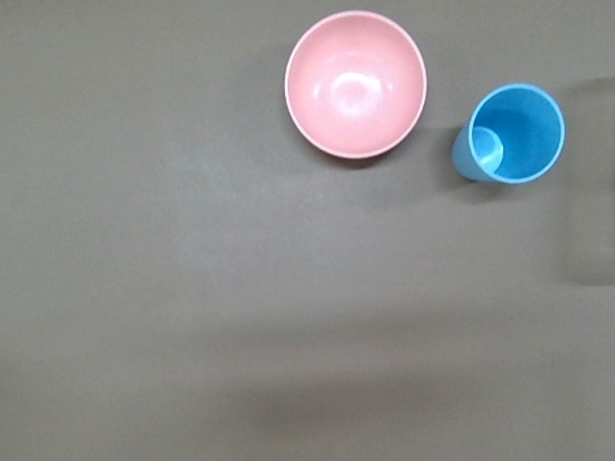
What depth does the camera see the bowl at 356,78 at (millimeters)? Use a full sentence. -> The camera is separated from the bowl at 356,78 by 534 millimeters.
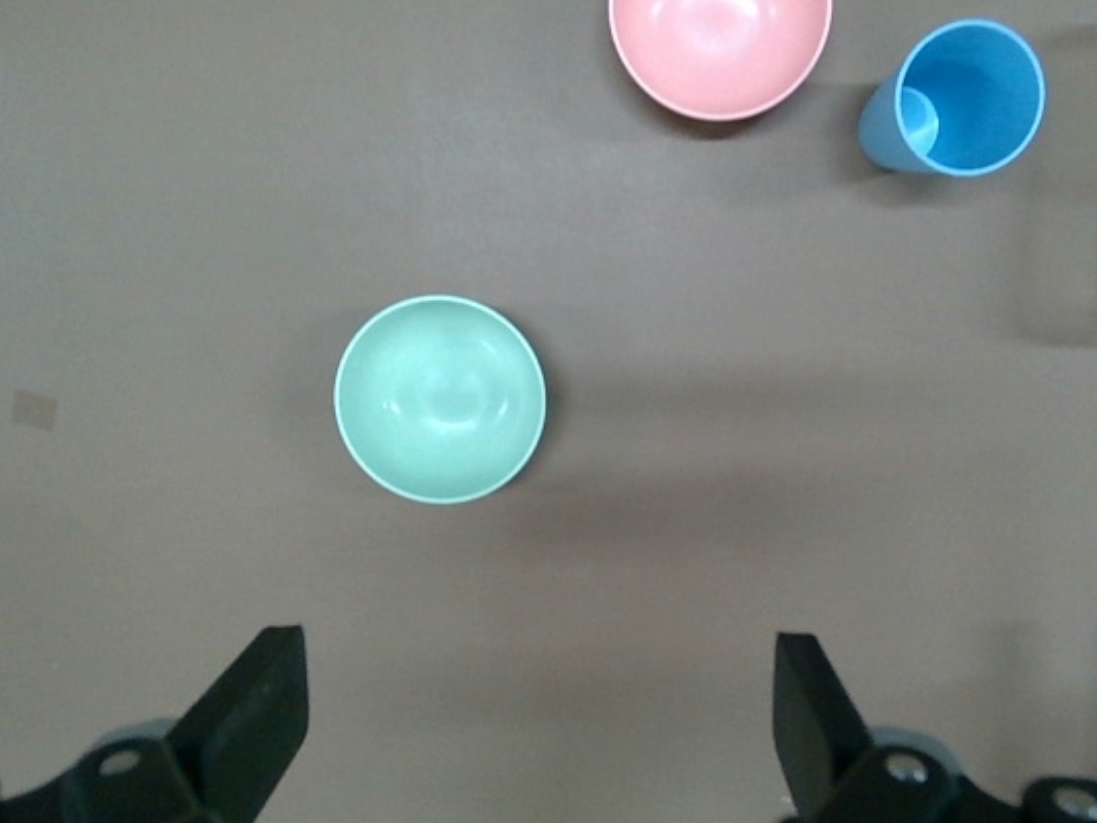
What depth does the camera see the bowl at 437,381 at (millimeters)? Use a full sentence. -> The camera is separated from the bowl at 437,381 by 550 millimeters.
